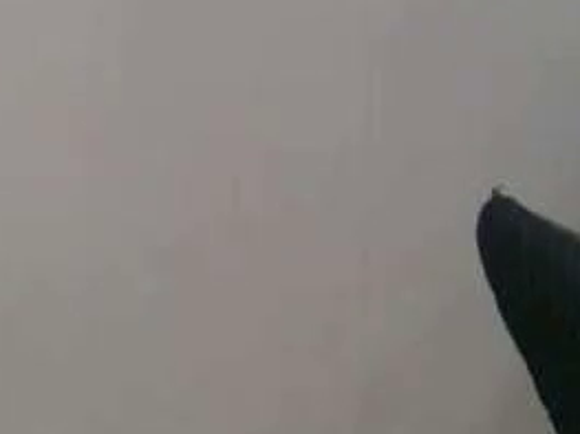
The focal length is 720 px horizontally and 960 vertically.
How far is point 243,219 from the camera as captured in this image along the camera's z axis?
0.453 m

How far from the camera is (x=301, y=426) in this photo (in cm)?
46.3

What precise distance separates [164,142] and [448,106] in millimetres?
169

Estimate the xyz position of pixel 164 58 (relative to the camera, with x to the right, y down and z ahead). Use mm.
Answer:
(-79, -75, 445)

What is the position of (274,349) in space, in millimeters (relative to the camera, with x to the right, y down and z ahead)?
(-11, 62, 459)

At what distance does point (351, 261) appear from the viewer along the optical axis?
0.454 metres

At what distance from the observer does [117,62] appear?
445mm

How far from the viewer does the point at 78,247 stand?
1.491 feet

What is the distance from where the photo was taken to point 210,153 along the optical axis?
1.475ft

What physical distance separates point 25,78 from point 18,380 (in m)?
0.153

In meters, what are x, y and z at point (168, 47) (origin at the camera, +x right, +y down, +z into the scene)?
(-0.076, -0.080, 0.445)

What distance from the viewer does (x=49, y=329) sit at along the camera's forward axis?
45.9 centimetres

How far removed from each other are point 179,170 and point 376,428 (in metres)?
0.170

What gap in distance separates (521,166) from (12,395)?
33.7cm

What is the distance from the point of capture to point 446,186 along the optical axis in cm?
45.0

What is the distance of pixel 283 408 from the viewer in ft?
1.516

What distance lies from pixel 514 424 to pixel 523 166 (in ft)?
0.376

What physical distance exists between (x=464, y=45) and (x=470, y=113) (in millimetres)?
30
